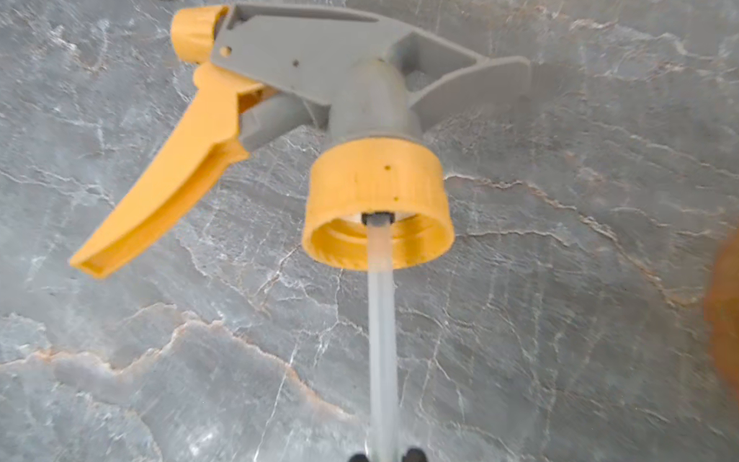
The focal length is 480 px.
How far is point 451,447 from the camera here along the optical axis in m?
0.187

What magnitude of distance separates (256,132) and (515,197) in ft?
0.373

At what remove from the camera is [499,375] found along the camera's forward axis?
189 mm

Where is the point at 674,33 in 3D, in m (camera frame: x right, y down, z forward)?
(0.130, -0.079, 0.203)

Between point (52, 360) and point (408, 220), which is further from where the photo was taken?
point (52, 360)

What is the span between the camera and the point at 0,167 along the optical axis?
9.60 inches

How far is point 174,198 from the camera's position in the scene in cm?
13.6

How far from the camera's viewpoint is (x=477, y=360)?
191 millimetres

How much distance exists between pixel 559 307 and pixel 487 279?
2.9cm

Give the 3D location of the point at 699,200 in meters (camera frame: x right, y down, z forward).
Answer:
(0.130, -0.011, 0.188)

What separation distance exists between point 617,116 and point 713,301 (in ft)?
0.249

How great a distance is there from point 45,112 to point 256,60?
174 mm

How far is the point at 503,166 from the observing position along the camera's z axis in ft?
0.668

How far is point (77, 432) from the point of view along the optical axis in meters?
0.210

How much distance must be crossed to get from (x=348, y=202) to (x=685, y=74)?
0.180 meters

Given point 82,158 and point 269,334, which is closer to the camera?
point 269,334

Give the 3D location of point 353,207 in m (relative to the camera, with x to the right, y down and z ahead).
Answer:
(-0.003, -0.004, 0.093)

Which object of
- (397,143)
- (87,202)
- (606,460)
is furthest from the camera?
(87,202)

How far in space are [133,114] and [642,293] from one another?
0.779ft

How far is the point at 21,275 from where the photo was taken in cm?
22.9

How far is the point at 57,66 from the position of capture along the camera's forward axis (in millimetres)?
251

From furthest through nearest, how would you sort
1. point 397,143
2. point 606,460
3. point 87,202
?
point 87,202
point 606,460
point 397,143

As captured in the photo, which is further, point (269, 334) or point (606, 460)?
point (269, 334)
